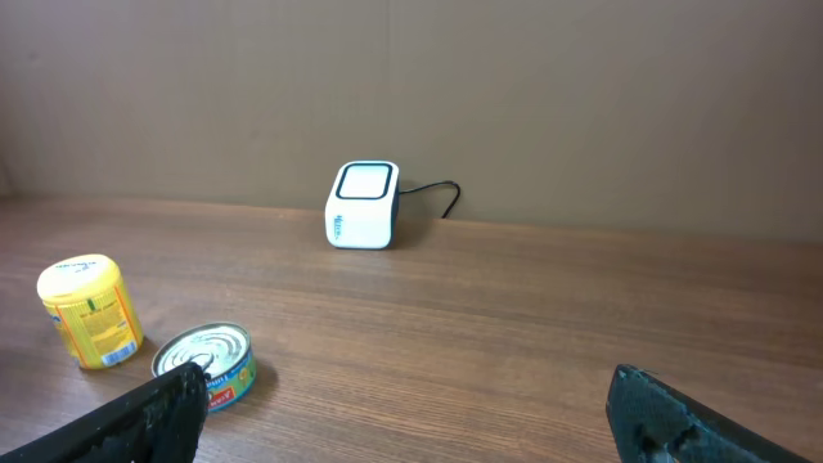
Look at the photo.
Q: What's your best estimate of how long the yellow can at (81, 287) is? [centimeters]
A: 9.8
